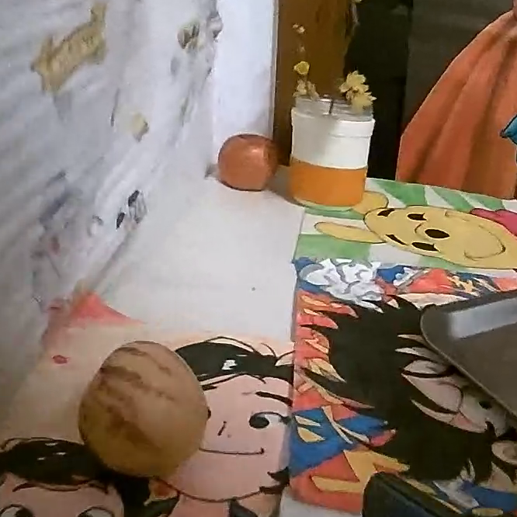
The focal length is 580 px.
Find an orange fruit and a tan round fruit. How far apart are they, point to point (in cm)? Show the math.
Orange fruit: pixel (250, 161), depth ≈ 56.3 cm
Tan round fruit: pixel (143, 410), depth ≈ 20.4 cm
Gap across the image ≈ 22.1 cm
Depth gap = 56.3 - 20.4 = 35.9 cm
Straight-line distance = √(gap across the image² + depth gap²) = √(22.1² + 35.9²) = 42.2 cm
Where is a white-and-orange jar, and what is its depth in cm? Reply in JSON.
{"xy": [331, 157], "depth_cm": 51.6}
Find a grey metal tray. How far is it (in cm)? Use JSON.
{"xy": [508, 336], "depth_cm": 33.2}
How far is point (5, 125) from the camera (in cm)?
18.5
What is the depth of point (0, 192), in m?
0.192
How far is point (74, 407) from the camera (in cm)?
26.0
